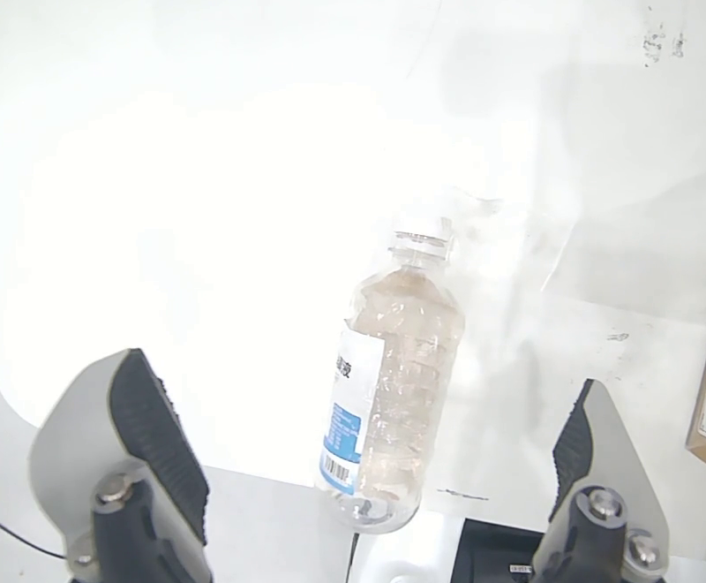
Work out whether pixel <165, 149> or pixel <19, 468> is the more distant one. Pixel <19, 468>.
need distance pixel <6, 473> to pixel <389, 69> About 51.9 in.
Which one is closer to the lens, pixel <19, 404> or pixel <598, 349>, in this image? Pixel <598, 349>.
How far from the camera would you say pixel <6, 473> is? About 39.8 in.
